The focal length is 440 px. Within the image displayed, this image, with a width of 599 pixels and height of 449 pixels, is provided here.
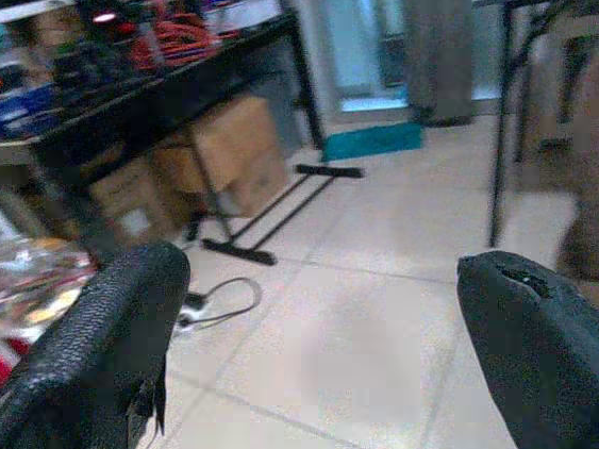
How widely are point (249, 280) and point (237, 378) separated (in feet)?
1.290

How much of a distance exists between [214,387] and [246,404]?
11.2 centimetres

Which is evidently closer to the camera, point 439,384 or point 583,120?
point 583,120

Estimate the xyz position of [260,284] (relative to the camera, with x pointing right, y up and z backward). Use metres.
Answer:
(-0.131, -0.199, -1.426)

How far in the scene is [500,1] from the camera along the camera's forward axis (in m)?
0.973

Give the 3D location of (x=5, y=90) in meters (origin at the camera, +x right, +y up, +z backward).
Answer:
(-0.897, 0.407, -1.300)

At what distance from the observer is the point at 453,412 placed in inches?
36.73

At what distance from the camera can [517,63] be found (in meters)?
1.109

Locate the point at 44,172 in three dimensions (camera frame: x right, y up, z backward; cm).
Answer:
(-63.9, 12.9, -106.5)

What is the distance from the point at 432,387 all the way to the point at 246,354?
493 mm

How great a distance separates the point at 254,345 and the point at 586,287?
2.686ft

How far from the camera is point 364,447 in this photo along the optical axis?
911mm

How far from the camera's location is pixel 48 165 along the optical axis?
105.6 cm

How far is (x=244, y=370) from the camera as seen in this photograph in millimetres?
1142

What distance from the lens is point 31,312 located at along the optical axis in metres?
1.087

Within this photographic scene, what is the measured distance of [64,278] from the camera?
114.3 centimetres

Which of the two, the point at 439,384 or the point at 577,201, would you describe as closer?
the point at 577,201

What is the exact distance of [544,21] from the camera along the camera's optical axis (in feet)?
3.645

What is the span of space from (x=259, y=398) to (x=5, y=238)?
89.4 centimetres

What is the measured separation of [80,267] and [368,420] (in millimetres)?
854
